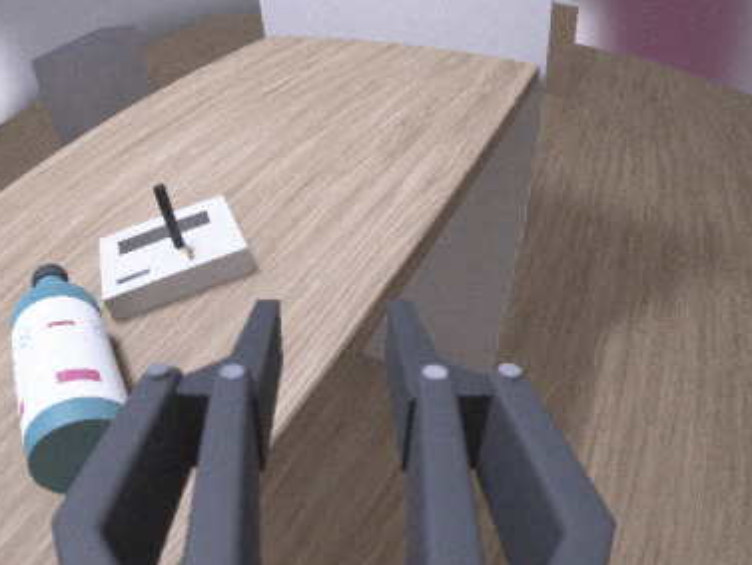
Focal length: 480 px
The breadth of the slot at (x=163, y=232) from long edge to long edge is 0.020 meters.
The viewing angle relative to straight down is 46°.
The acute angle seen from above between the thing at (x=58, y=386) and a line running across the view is 54°.
